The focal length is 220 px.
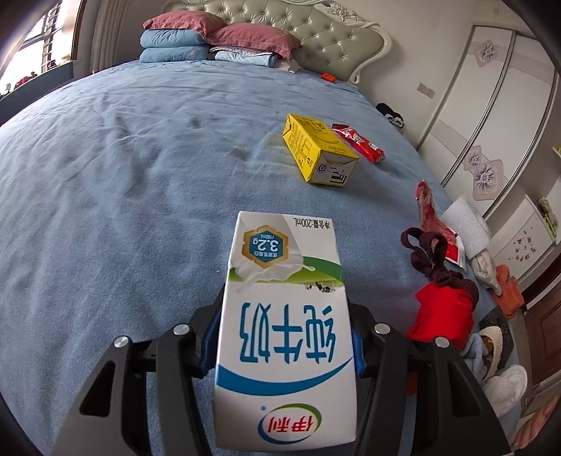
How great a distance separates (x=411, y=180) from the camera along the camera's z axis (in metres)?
0.340

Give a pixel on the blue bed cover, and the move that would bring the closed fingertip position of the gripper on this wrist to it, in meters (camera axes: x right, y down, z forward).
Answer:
(140, 175), offset (-0.136, -0.091, 0.038)

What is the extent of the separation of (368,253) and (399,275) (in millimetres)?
34

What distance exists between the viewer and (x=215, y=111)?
1.046ft

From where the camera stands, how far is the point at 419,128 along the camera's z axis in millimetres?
1702

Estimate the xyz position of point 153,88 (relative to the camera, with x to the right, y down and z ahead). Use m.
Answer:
(-0.334, -0.378, 0.388)

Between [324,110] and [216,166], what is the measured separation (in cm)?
42.1

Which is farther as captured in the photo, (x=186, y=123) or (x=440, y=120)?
(x=440, y=120)

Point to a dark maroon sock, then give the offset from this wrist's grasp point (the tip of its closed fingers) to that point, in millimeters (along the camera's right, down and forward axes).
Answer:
(429, 257), offset (126, -15, 22)

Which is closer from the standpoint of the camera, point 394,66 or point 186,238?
point 186,238

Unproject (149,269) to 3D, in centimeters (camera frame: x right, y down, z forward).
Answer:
(-8.3, 2.2, 11.6)

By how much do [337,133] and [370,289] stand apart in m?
0.310

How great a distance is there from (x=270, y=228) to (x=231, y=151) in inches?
6.28

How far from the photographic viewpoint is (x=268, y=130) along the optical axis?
29.7 centimetres

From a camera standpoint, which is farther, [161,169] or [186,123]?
[186,123]

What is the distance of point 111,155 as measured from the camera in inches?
7.03

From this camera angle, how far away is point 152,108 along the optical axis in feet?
0.963

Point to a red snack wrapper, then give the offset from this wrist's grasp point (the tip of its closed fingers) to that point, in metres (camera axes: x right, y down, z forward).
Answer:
(358, 142), offset (0.131, -0.193, 0.199)

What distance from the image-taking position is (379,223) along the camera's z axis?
0.203 metres

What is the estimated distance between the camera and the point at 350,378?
2.52 inches
